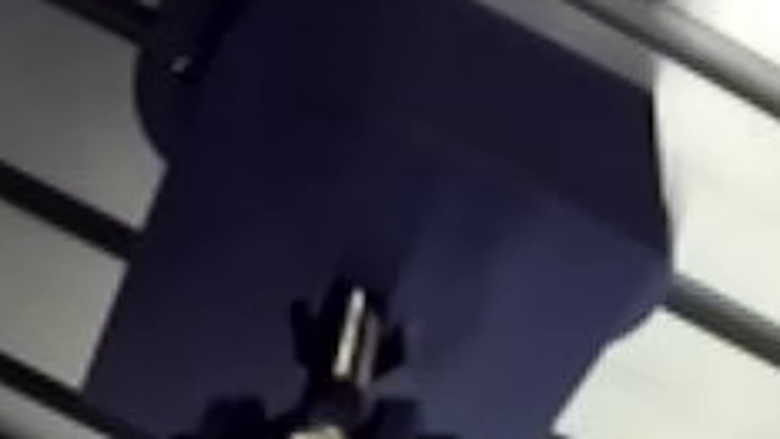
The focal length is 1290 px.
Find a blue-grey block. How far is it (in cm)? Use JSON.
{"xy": [413, 155], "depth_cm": 19.0}
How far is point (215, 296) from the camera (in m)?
0.20
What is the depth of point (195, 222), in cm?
19.5
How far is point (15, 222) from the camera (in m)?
0.28
